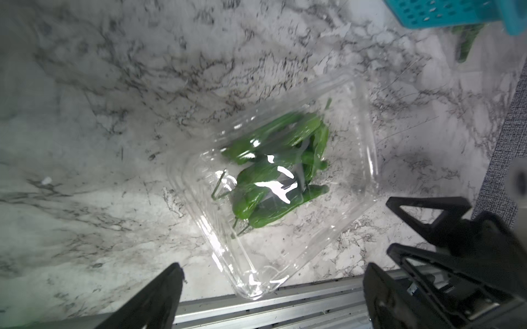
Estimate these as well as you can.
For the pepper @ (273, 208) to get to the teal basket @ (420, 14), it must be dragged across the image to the right.
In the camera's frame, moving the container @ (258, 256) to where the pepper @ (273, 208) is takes 1.6 cm to the right, 6.2 cm up and 3.9 cm back.
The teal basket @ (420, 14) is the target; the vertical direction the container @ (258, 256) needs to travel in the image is up.
